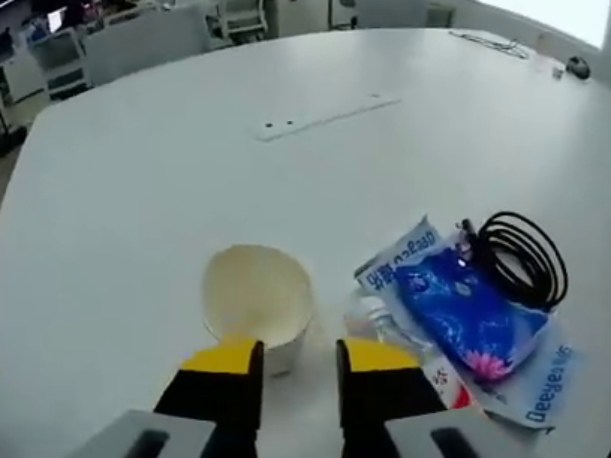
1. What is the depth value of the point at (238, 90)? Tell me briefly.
Somewhere near 579 mm.
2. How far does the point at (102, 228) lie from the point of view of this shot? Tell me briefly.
About 313 mm.
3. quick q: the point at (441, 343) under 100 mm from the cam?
no
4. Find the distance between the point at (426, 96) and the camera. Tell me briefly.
Estimated at 565 mm.
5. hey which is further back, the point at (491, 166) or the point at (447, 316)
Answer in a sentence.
The point at (491, 166) is farther.
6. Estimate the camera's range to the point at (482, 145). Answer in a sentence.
It's roughly 438 mm from the lens.
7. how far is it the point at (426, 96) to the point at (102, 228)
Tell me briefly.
approx 604 mm
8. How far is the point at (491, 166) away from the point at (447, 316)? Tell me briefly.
~286 mm
